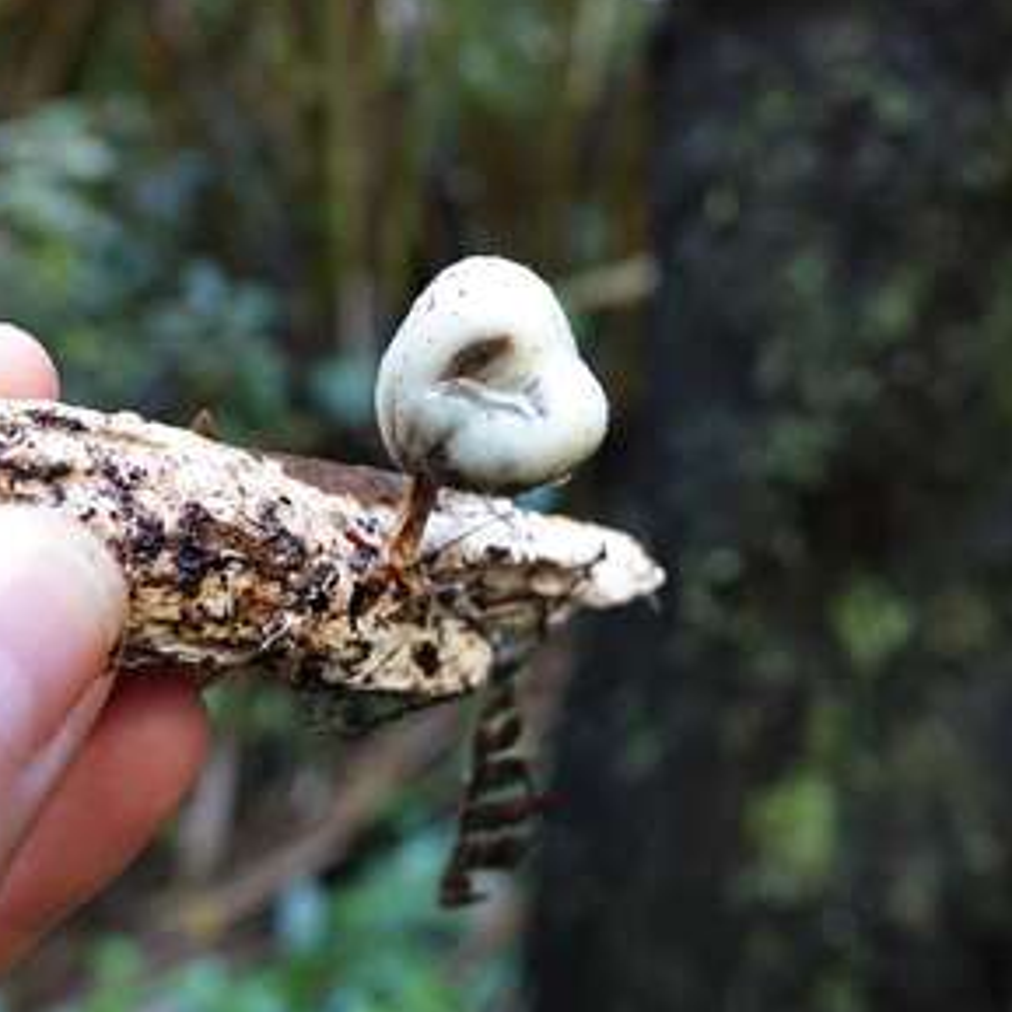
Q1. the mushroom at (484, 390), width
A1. roughly 15 millimeters

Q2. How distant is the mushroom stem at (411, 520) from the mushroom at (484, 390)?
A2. roughly 15 millimeters

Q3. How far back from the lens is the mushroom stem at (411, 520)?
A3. roughly 166 millimeters

